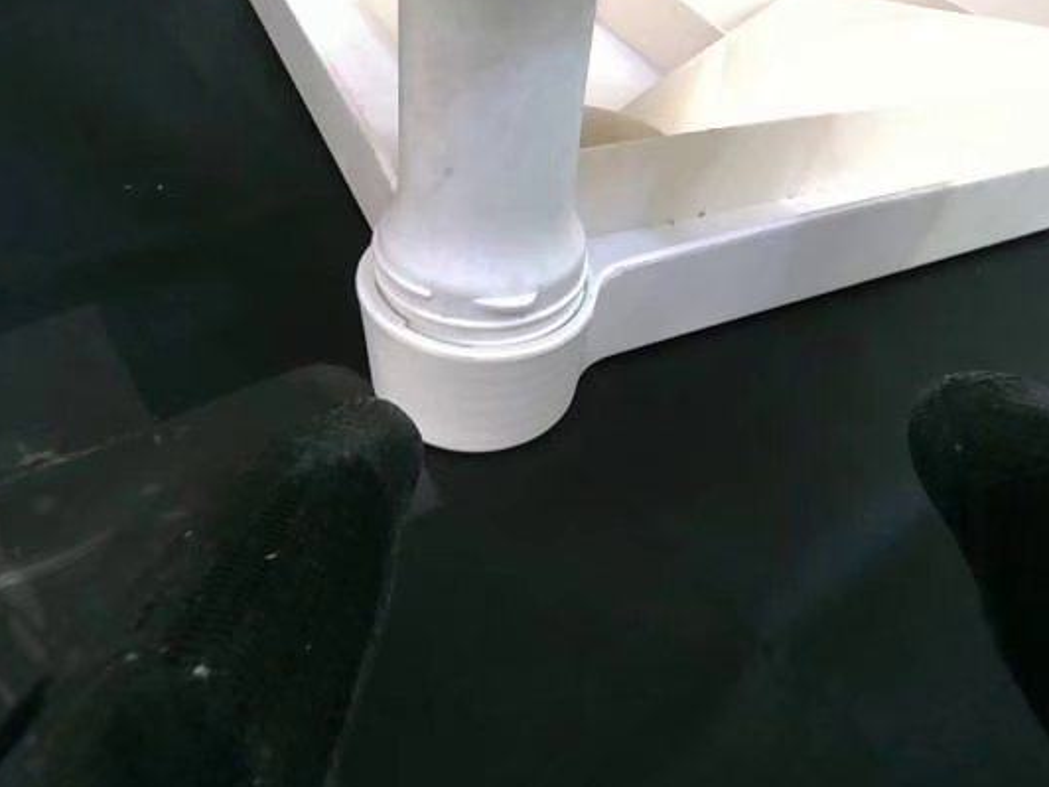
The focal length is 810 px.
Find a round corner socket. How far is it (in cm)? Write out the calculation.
Position in the image: (478, 399)
Opposite edges: (367, 341), (576, 382)
Size in pixels = √((576 − 367)² + (382 − 341)²) = 213 px
Physical size ≈ 5.0 cm
Depth = focal length × physical size / size in pixels = 810 × 5.0 / 213 = 19.0 cm
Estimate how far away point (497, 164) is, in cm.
15.6
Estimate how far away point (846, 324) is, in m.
0.26
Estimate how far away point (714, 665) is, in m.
0.17
